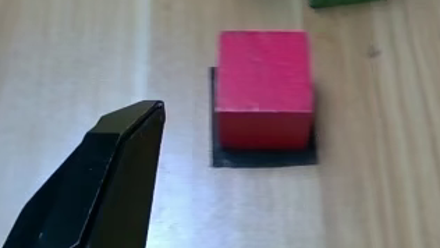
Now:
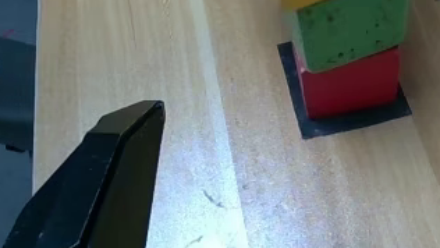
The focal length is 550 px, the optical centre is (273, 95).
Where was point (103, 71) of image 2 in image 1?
[36, 57]
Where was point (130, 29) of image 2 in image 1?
[71, 19]
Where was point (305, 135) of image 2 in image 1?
[214, 164]
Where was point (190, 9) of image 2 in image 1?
[135, 11]
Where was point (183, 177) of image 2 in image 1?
hidden
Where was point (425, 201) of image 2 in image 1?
out of view
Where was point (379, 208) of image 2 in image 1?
out of view
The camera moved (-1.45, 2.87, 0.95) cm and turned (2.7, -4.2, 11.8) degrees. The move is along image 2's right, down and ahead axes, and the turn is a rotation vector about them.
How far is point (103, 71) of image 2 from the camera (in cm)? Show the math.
Same point in image 1: (36, 57)
Lens distortion: small
With the camera's turn undone = (36, 57) rotated by (-2.7, 4.2, -11.8) degrees = (82, 127)
Disparity in y = 127 - 71 = 56 px
Pixels from centre = 127 - 95 = 32 px
Depth = (focal length * move down - pixels from centre * move ahead) / disparity = (550 * 2.87 - 32 * 0.95) / 56 = (1578.5 - 30.4) / 56 = 1548.1 / 56 = 27.6 cm
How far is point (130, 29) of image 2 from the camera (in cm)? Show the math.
Same point in image 1: (71, 19)
Lens distortion: small
With the camera's turn undone = (71, 19) rotated by (-2.7, 4.2, -11.8) degrees = (108, 84)
Disparity in y = 84 - 29 = 55 px
Pixels from centre = 84 - 95 = -11 px
Depth = (focal length * move down - pixels from centre * move ahead) / disparity = (550 * 2.87 - (-11) * 0.95) / 55 = (1578.5 - (-10.45)) / 55 = 1588.95 / 55 = 28.9 cm
